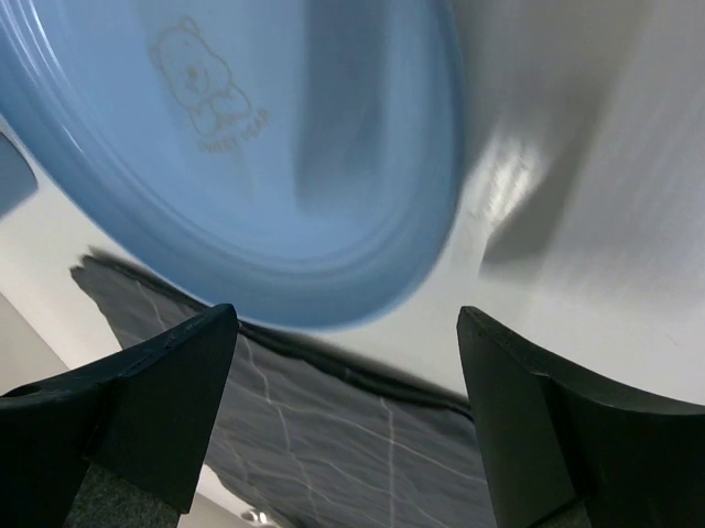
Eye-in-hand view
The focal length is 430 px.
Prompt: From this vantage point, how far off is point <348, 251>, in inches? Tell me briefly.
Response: In this image, the depth of point <348, 251> is roughly 7.1 in.

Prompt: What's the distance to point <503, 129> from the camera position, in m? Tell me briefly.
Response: Point <503, 129> appears at a camera distance of 0.119 m.

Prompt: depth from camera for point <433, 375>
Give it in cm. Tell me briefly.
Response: Point <433, 375> sits 21.0 cm from the camera.

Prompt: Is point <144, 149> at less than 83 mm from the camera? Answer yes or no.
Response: No.

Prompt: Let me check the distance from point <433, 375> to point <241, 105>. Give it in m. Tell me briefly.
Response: Point <241, 105> lies at a distance from point <433, 375> of about 0.147 m.

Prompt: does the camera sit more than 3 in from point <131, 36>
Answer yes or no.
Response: Yes.

